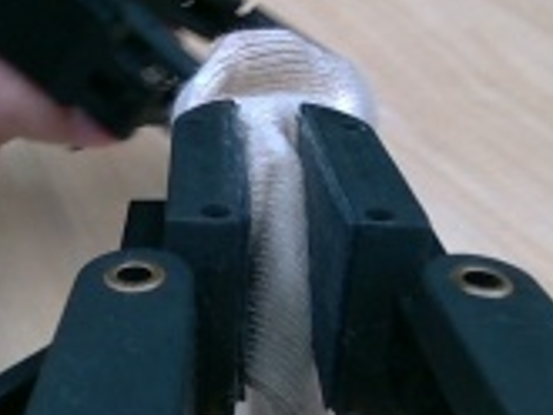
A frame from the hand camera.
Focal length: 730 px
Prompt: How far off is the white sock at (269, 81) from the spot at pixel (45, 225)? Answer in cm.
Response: 21.3 centimetres

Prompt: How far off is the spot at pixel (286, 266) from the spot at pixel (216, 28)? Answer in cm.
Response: 16.8 centimetres

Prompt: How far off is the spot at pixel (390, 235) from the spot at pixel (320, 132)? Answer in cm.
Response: 2.2 centimetres

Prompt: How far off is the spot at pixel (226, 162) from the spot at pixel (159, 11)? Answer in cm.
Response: 16.6 centimetres

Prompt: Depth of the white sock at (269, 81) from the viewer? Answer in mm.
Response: 103 millimetres

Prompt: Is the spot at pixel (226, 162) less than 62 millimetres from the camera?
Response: no

